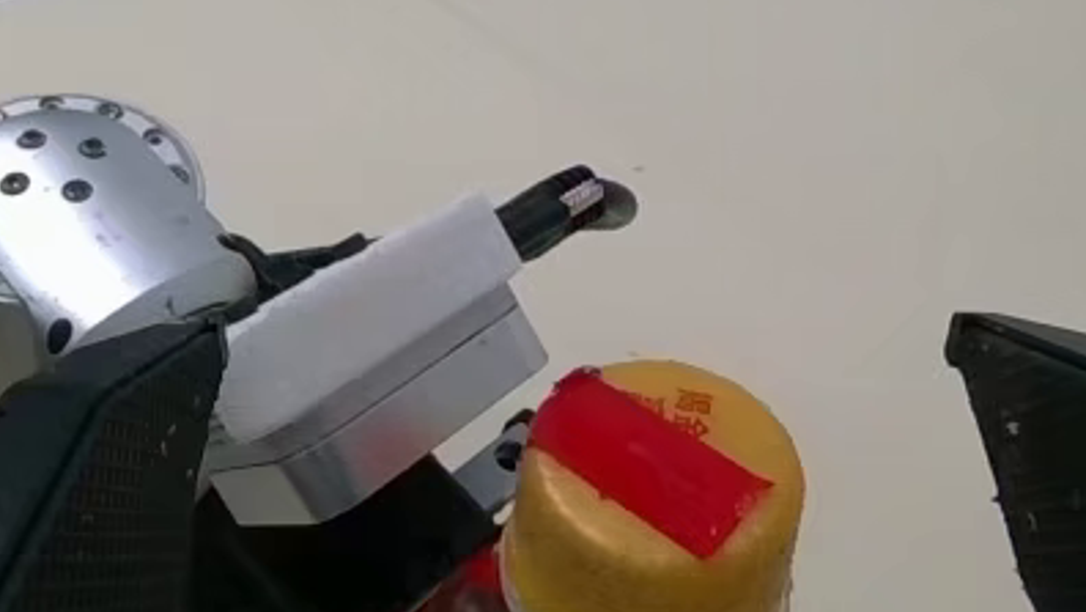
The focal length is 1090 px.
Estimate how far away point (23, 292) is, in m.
0.191
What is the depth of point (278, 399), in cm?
14.2
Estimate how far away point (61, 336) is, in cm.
18.8
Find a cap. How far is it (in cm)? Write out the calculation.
Location: (648, 602)
Edges: (517, 493), (793, 551)
Size in pixels = √((793 - 517)² + (551 - 493)²) = 282 px
Actual size ≈ 2.9 cm
Distance from the camera = focal length × actual size / size in pixels = 1090 × 2.9 / 282 = 11.2 cm
